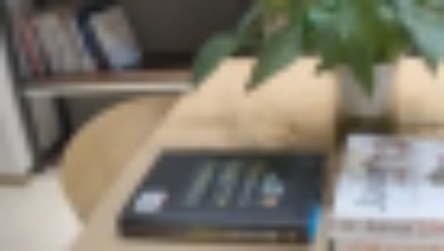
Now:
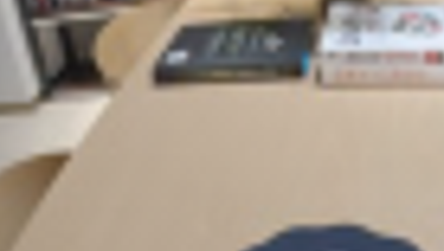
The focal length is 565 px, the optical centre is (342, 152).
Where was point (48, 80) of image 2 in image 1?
[41, 154]
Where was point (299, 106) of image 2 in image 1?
out of view
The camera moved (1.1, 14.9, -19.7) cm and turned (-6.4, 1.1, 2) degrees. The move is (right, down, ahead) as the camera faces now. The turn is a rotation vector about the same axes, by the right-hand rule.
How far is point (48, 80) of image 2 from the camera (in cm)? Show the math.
In image 1: (41, 154)
Lens distortion: too large to triangulate
Depth ≈ 258.9 cm
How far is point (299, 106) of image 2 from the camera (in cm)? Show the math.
In image 1: out of view, so can't triangulate
Depth ≈ 78.9 cm
